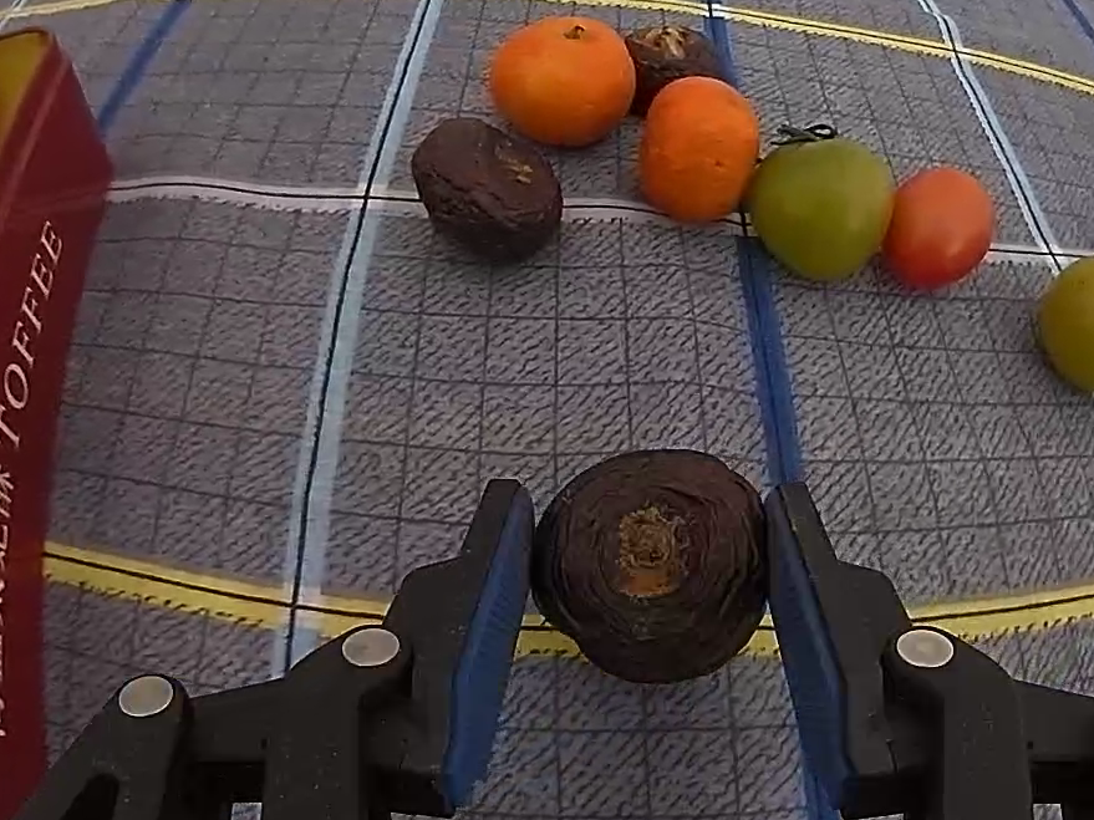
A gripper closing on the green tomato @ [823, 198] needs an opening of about 3.6 cm.
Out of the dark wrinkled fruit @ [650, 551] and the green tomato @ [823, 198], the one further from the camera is the green tomato.
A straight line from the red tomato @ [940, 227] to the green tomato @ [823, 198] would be 3.3 cm long.
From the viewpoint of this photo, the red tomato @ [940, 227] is 18.6 cm away.
